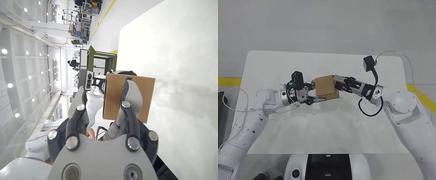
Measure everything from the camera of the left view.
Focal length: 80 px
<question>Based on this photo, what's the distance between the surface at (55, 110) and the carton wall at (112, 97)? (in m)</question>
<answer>6.734 meters</answer>
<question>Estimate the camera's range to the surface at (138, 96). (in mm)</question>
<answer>93 millimeters</answer>
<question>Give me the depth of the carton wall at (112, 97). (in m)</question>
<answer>0.162 meters</answer>
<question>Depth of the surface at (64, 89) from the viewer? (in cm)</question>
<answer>610.8 centimeters</answer>
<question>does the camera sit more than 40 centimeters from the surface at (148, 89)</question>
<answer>No</answer>
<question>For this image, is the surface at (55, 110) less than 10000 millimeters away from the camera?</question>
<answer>Yes</answer>
